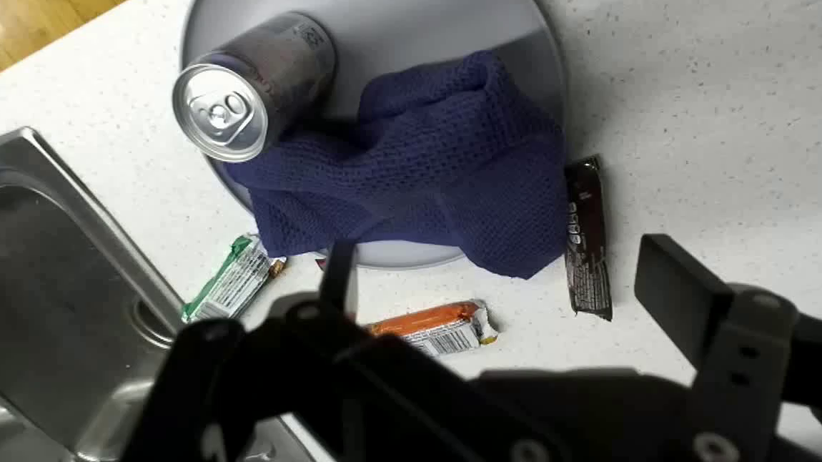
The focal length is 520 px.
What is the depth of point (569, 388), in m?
0.091
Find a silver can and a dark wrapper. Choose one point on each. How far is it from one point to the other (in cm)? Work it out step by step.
Silver can: at (249, 85), depth ≈ 25.5 cm
Dark wrapper: at (586, 266), depth ≈ 37.3 cm
Offset in the image plane ≈ 23.1 cm
Depth offset = 37.3 - 25.5 = 11.8 cm
Distance = sqrt(offset in the image plane^2 + depth offset^2) = sqrt(23.1^2 + 11.8^2) = 25.9 cm
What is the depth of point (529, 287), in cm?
43.3
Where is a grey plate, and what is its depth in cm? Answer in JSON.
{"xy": [414, 6], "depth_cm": 32.1}
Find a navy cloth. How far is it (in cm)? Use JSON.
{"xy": [437, 173], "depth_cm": 27.5}
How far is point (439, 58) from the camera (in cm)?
33.7
